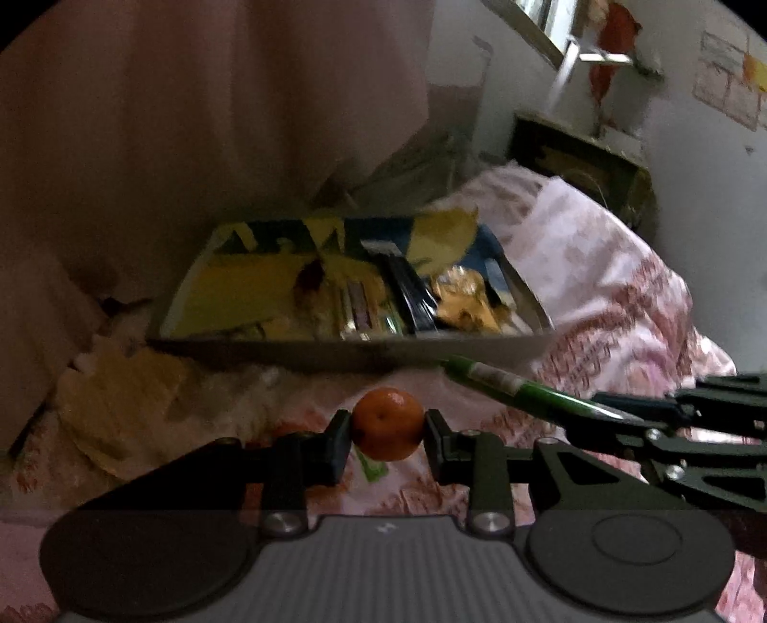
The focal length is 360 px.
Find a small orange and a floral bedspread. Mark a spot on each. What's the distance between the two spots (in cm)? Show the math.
Small orange: pixel (387, 418), depth ≈ 14.4 cm
Floral bedspread: pixel (619, 310), depth ≈ 41.8 cm
Gap in the image plane ≈ 33.0 cm
Depth gap = 41.8 - 14.4 = 27.4 cm
Total distance = sqrt(gap in the image plane^2 + depth gap^2) = sqrt(33.0^2 + 27.4^2) = 42.9 cm
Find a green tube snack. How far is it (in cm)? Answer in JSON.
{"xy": [544, 403], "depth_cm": 17.0}
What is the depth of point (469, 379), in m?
0.213
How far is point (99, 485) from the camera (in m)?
0.147
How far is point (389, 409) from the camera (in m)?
0.146
